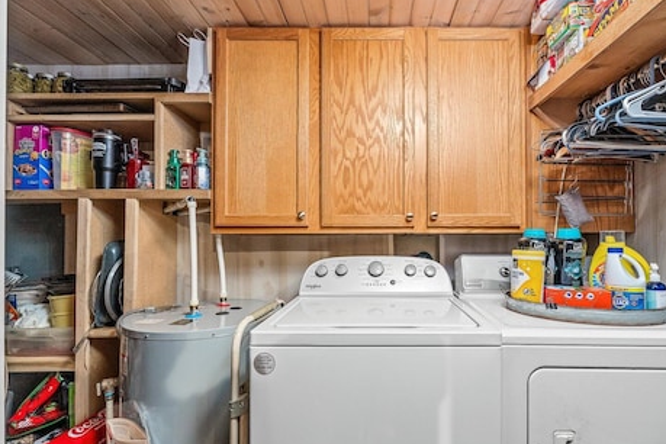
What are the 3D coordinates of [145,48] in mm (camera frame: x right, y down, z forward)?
(-928, -879, 2144)

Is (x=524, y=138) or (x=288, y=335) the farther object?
(x=524, y=138)

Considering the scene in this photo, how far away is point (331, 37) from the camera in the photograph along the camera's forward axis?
5.74ft

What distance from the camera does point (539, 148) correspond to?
1.61 metres

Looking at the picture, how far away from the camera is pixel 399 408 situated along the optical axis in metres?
1.02

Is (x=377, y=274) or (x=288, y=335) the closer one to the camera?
(x=288, y=335)

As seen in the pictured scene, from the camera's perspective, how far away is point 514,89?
1647mm

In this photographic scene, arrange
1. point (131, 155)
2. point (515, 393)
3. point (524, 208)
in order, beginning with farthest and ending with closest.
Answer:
point (131, 155) → point (524, 208) → point (515, 393)

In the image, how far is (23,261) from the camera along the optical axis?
181 cm

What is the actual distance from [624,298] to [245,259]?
1.70 m

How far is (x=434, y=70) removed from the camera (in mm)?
1689

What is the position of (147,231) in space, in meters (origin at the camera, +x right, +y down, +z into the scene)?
(-0.82, 0.04, 1.89)

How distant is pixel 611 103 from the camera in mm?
1020

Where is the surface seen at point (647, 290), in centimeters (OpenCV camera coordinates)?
(97, 21, 109)

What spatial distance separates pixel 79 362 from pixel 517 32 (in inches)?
91.6

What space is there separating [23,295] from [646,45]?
2.56 meters

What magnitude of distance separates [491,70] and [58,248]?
2.11m

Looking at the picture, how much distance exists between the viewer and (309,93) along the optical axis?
1.75 meters

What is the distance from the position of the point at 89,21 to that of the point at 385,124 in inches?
54.9

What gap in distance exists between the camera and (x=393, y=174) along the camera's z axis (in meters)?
1.70

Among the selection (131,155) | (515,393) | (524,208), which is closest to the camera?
(515,393)

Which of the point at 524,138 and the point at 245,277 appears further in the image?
the point at 245,277

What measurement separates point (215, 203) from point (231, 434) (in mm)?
943
